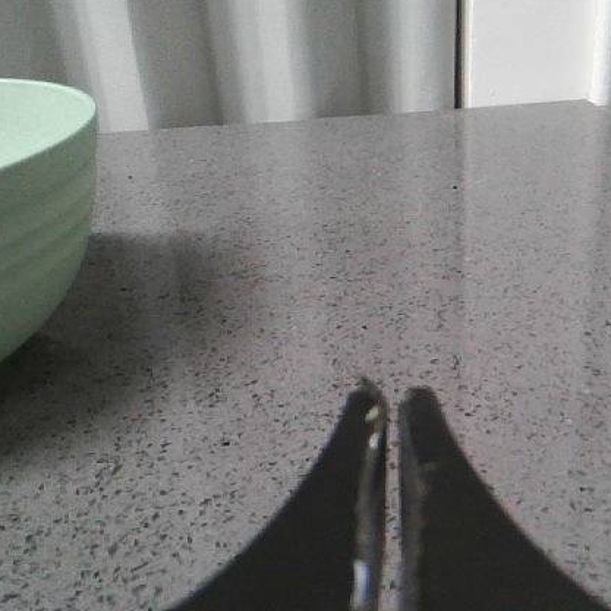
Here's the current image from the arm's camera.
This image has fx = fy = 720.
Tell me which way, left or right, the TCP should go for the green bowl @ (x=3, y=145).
From what I can see, left.

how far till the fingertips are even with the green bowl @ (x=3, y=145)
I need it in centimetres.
24.0 centimetres from the fingertips.

